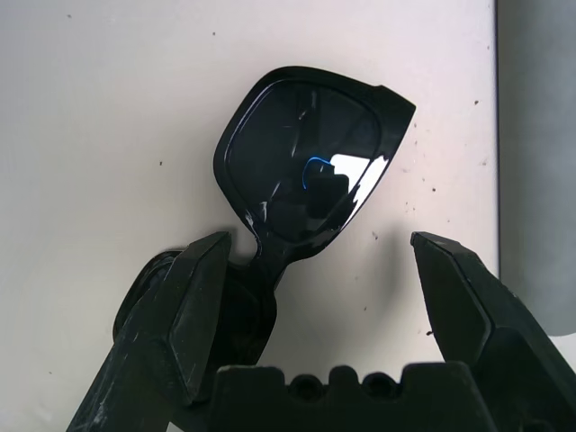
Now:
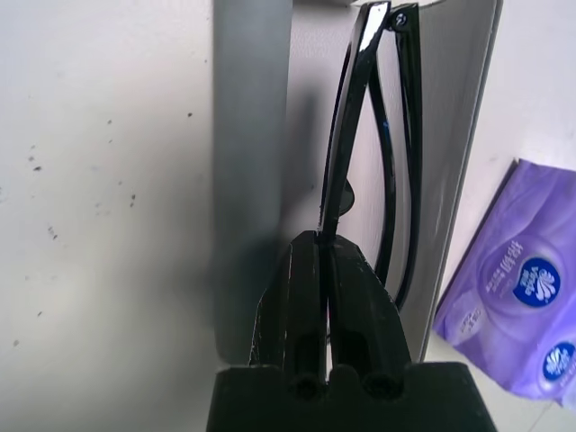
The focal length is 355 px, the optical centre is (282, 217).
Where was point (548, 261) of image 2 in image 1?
out of view
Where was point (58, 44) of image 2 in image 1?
[382, 51]
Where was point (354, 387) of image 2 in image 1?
on the gripper
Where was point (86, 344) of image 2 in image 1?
[396, 325]
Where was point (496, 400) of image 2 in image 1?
out of view
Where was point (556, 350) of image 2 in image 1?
out of view
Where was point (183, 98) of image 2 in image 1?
[477, 75]
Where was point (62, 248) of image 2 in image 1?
[382, 237]
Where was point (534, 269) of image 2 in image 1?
out of view
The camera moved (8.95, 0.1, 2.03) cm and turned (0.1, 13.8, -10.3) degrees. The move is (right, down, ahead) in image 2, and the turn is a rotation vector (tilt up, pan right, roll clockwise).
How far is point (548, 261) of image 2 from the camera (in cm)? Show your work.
Match in image 1: out of view, so can't triangulate
Estimated depth ≈ 18.4 cm
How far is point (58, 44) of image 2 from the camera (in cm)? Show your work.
Match in image 1: (382, 51)
Lens distortion: small
Corrected for the turn = (382, 51) rotated by (-0.1, -13.8, 10.3) degrees = (321, 71)
Parallax in x = 321 - 58 = 263 px
Pixels from centre = 321 - 282 = 39 px
Depth = (focal length × move right - pixels from centre × move ahead) / parallax = (355 × 8.95 - 39 × 2.03) / 263 = (3177.25 - 79.17) / 263 = 3098.08 / 263 = 11.8 cm
